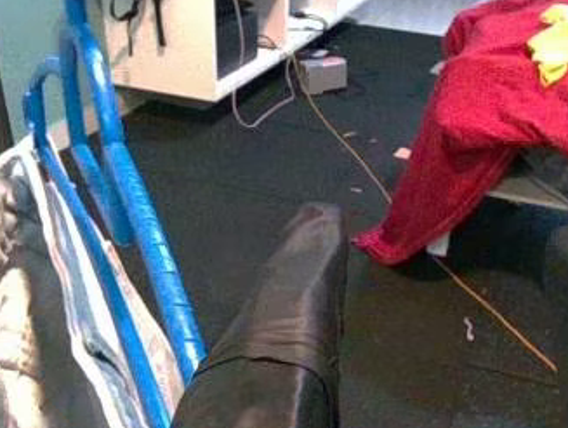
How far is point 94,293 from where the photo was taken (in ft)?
0.861

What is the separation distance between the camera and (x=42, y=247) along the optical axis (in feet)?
1.169

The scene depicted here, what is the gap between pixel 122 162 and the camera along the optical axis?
18.4 cm

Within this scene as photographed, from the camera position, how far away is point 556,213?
5.492ft

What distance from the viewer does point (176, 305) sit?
0.106m

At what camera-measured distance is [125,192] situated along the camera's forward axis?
17.1 centimetres
